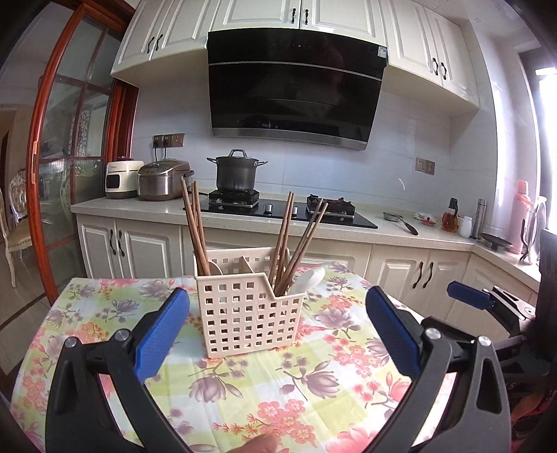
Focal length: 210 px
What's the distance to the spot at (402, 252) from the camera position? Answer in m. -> 0.76
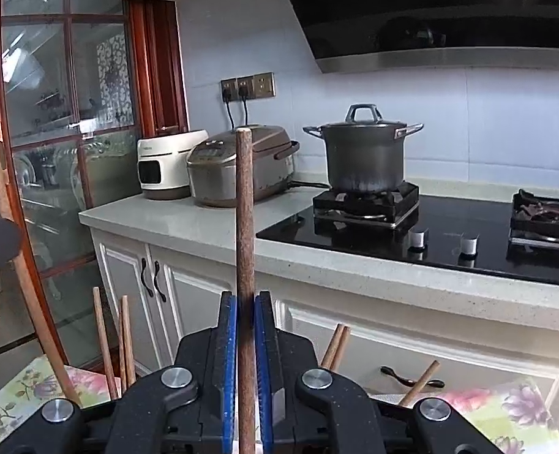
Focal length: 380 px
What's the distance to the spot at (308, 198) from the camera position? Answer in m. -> 1.11
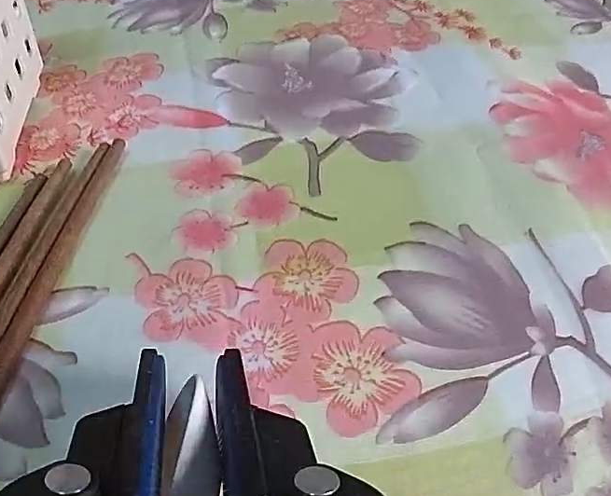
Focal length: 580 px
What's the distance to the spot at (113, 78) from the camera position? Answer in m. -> 0.23
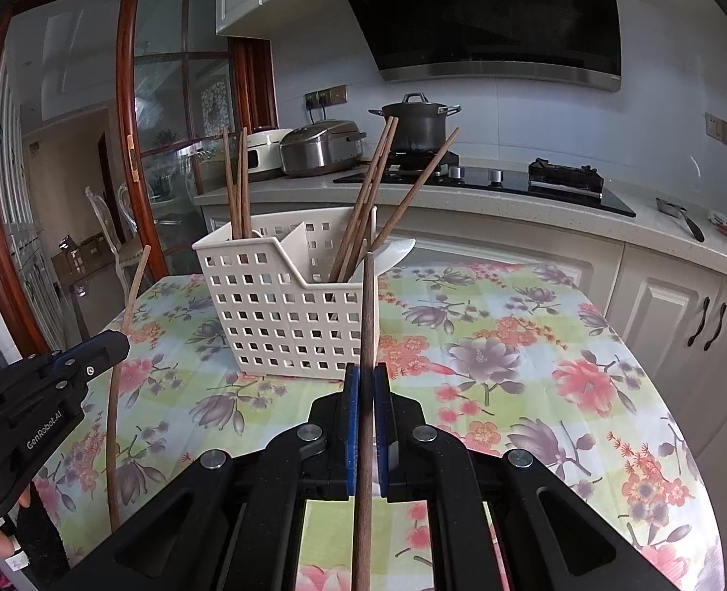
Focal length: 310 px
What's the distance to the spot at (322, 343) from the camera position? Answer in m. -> 0.26
